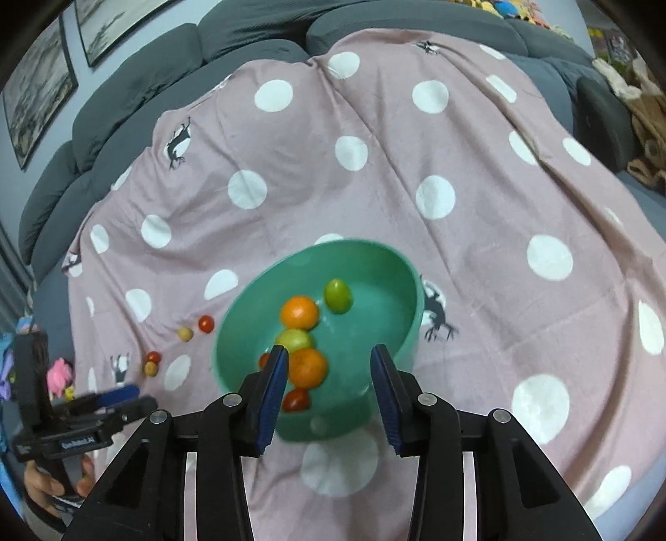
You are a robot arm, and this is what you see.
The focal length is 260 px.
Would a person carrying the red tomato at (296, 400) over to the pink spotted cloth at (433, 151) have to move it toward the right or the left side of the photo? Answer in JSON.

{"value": "right"}

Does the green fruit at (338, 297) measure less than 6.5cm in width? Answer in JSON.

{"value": true}

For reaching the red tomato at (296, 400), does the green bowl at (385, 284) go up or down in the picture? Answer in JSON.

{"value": "down"}

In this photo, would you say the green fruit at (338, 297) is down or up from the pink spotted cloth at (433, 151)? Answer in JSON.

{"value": "down"}

